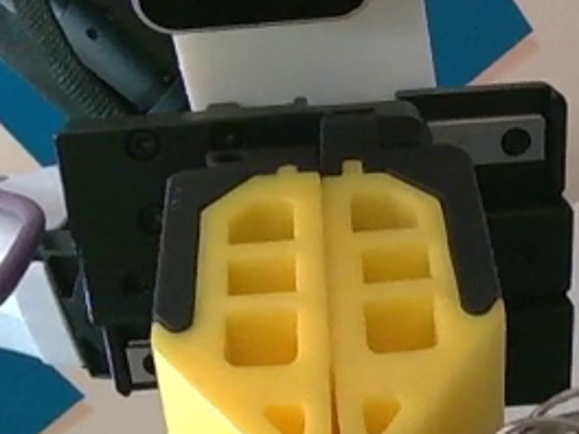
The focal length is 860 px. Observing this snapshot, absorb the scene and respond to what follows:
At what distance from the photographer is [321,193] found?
0.466 feet

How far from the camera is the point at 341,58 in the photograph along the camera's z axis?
171 millimetres

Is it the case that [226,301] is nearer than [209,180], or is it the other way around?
[226,301]

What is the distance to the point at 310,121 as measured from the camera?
0.543ft

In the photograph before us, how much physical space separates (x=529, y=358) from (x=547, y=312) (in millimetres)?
10

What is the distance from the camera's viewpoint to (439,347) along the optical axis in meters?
0.117

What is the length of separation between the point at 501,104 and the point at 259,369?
0.283ft

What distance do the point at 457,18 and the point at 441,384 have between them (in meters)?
0.689

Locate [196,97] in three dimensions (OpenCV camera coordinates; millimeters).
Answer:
(-19, -25, 180)

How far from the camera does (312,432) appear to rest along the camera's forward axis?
10.8 centimetres

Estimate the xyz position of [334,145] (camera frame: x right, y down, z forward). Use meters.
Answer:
(0.008, -0.013, 0.152)

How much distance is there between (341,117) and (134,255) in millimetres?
50

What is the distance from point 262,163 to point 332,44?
1.28 inches

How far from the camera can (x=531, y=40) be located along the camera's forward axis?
0.776 metres

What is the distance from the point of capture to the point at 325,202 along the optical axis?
141 mm

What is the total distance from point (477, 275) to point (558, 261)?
0.056 m

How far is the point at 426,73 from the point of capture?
175mm

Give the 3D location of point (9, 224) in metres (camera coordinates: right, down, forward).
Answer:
(-0.097, 0.003, 0.306)

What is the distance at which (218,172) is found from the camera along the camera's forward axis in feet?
0.489
